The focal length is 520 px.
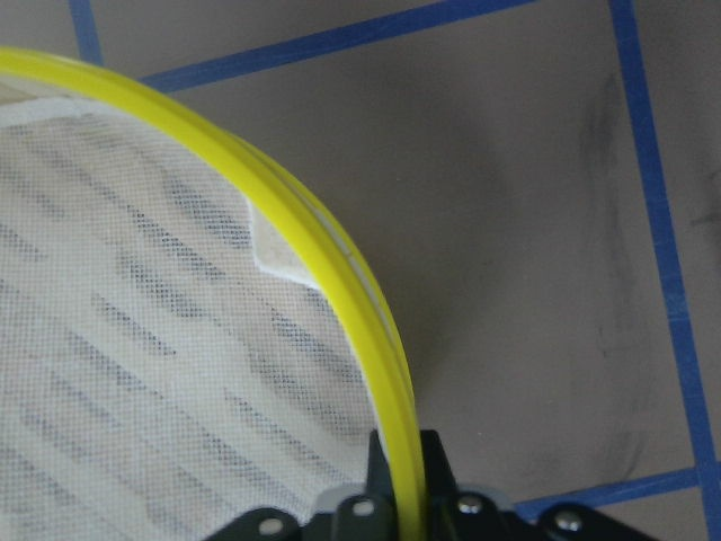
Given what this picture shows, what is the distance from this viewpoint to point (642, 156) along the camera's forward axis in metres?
0.235

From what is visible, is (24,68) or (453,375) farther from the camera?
(453,375)

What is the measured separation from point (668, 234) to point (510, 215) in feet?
0.237

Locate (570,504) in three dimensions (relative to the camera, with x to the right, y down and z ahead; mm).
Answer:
(42, 49, 108)

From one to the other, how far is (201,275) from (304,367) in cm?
4.1

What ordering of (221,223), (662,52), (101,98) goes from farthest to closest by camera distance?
(662,52) > (221,223) > (101,98)

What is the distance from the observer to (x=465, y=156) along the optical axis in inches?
9.38

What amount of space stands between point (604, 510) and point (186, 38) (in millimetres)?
297

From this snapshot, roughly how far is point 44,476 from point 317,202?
0.116m

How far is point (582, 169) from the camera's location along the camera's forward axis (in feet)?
0.777

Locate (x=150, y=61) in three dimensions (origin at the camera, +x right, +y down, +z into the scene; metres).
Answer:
(-0.100, -0.095, 0.241)

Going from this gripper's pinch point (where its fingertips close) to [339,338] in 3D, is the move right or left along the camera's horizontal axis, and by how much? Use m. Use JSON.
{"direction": "left", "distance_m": 0.019}

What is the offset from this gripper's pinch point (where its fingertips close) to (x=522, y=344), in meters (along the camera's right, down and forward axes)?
(0.062, -0.024, 0.085)

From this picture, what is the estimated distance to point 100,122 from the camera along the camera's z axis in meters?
0.143

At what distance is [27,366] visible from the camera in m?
0.155

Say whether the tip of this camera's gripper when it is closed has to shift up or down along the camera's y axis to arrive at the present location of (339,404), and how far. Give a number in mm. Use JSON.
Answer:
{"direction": "up", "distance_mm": 20}

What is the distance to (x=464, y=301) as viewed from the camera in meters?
0.244

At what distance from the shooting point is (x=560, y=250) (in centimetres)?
24.0

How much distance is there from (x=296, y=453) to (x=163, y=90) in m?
0.180

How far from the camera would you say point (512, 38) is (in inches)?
9.18

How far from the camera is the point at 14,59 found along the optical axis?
0.346ft

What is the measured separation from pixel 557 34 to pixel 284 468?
8.34 inches

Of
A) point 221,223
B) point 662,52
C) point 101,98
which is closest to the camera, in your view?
point 101,98

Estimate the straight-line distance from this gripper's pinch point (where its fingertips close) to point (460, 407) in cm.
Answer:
9.5

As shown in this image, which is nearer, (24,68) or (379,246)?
(24,68)

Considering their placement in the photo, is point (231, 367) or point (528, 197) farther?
point (528, 197)

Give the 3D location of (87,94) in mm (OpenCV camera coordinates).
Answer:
(-55, -34, 102)
